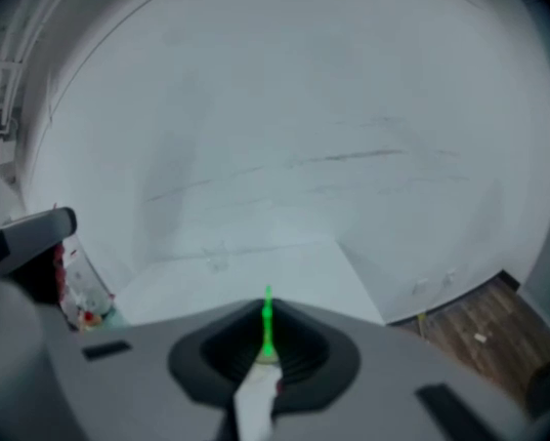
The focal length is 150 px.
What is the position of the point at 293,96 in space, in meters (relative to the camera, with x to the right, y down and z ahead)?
(0.061, -0.389, 0.411)

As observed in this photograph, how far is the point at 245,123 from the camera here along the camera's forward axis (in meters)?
0.45

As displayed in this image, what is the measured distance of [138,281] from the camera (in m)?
0.52

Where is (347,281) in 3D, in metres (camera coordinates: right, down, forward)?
(0.201, 0.166, 0.386)

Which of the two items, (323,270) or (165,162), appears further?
(165,162)

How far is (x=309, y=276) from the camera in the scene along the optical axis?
0.43 metres

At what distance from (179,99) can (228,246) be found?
60.6 centimetres

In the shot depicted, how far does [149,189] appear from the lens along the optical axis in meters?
0.55

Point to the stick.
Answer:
(267, 328)

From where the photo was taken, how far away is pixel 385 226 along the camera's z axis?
54.3 centimetres

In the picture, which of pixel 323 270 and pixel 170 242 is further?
pixel 170 242

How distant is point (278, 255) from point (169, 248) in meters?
0.55

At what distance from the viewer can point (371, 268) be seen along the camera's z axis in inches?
24.28

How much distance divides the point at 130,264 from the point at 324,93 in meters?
1.34

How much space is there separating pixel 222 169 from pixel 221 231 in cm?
24.5

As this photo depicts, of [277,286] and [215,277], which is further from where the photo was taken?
[215,277]

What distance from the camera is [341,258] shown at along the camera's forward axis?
18.87 inches

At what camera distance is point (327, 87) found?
0.39 m
